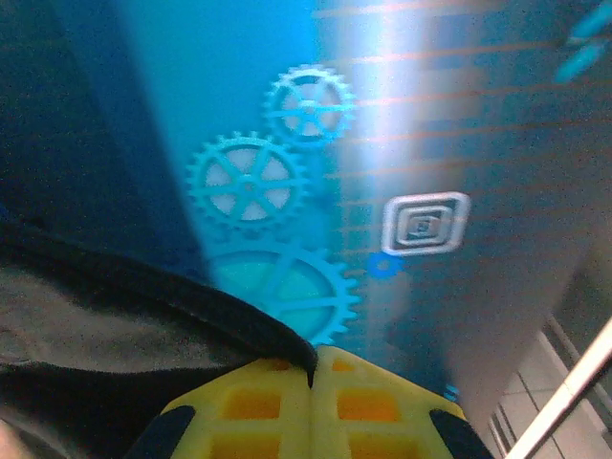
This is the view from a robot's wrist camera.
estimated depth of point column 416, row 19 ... 288 mm.
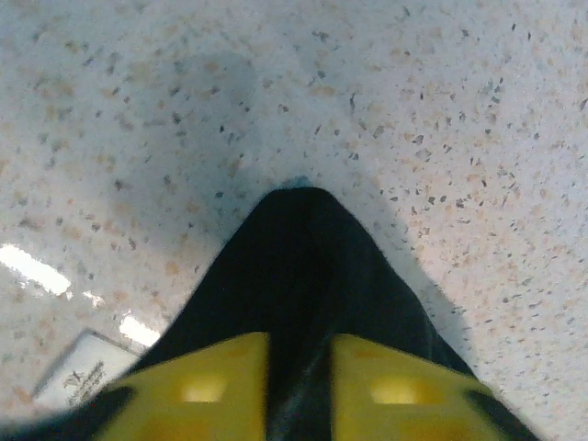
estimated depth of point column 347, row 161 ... 113 mm.
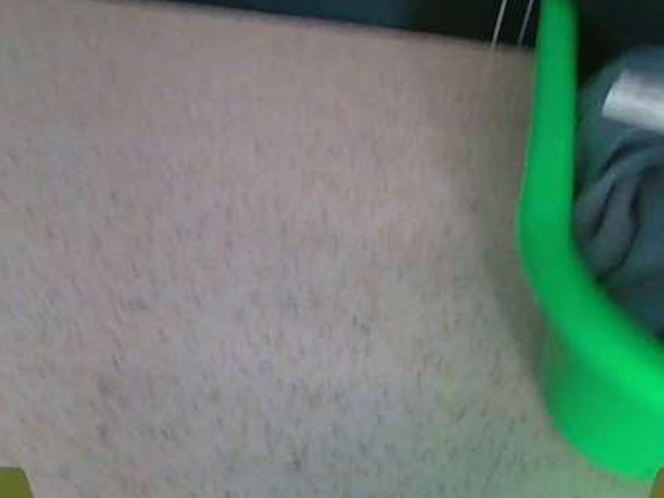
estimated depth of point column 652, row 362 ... 150 mm.
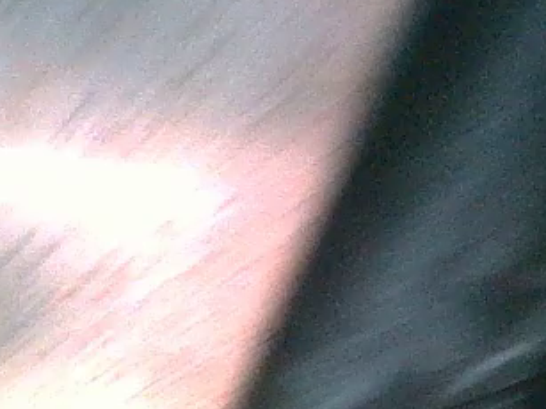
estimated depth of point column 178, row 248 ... 110 mm.
